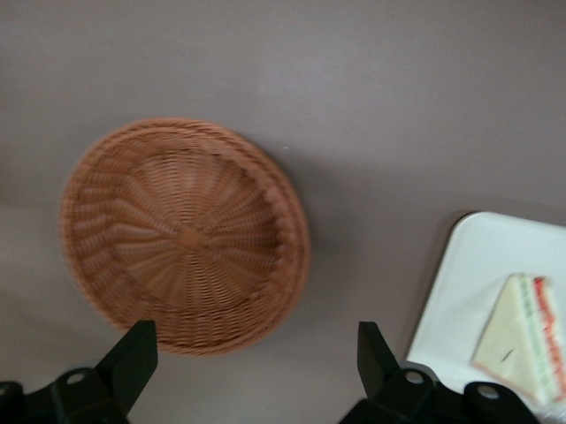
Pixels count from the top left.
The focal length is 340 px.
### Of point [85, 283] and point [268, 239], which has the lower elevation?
point [268, 239]

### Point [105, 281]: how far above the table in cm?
3.7 centimeters

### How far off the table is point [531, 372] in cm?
7.8 centimeters

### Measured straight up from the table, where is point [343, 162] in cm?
0.0 centimeters

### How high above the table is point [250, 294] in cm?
1.8 centimeters

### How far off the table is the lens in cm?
41.8 centimeters

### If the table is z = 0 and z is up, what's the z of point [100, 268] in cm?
3.4 centimeters

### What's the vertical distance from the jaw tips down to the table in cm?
27.6 centimeters

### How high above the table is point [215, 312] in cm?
1.8 centimeters

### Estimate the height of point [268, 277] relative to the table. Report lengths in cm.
1.8 centimeters

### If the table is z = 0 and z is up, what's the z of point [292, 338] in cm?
0.0 centimeters

